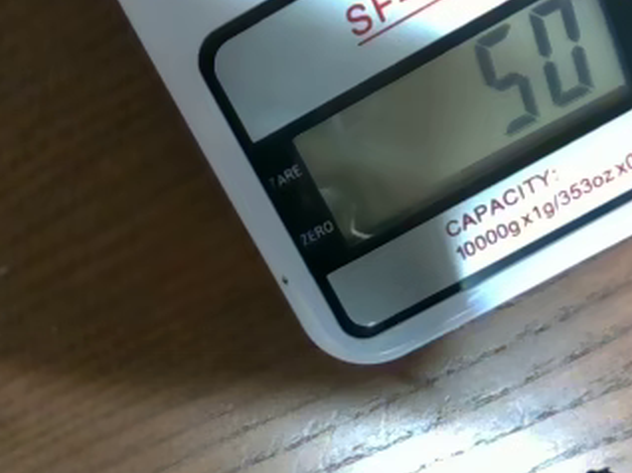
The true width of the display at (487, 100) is 1.9 cm.
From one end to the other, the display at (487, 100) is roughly 5.2 cm.
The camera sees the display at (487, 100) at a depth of 10.2 cm.
